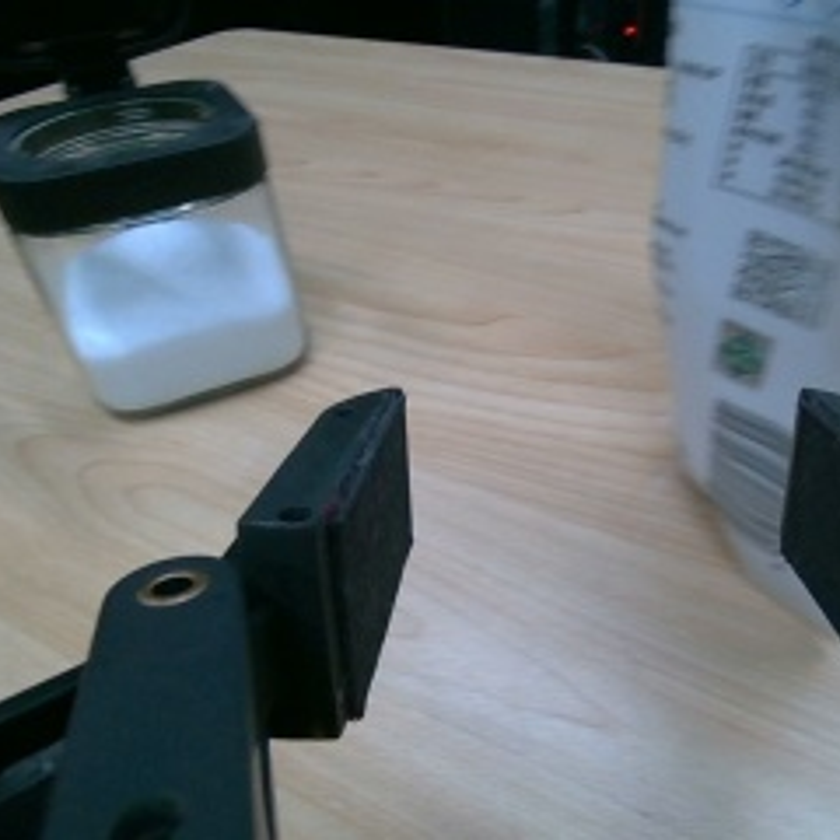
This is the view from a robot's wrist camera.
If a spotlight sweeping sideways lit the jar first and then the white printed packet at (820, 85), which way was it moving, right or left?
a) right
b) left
a) right
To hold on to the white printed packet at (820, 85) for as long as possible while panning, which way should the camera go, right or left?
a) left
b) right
b) right
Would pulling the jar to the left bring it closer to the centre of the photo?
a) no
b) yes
a) no
